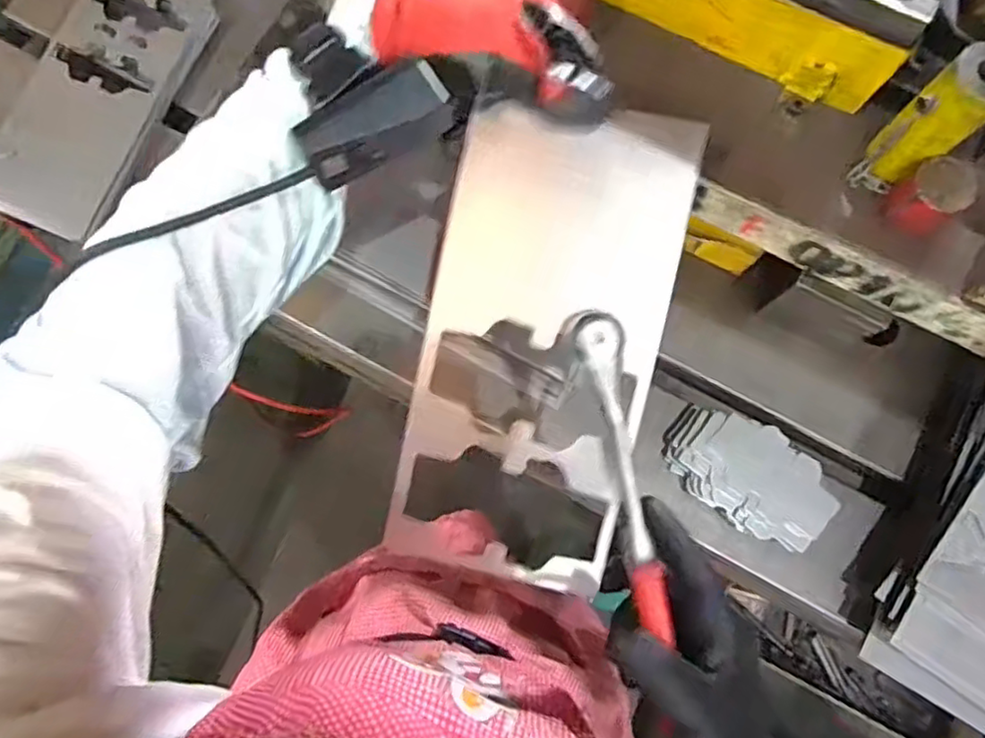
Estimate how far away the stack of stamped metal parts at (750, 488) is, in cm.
51.8
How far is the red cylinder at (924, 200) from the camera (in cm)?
41.9
